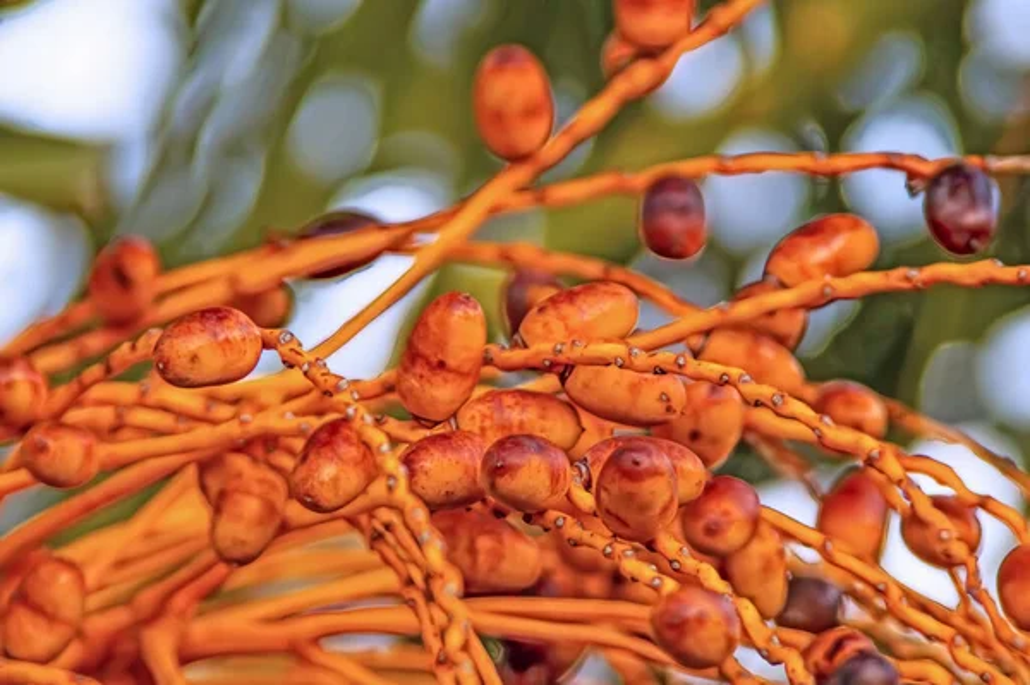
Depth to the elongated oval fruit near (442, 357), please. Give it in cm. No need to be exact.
39 centimeters.

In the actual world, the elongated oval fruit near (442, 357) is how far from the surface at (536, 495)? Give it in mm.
33 millimeters.

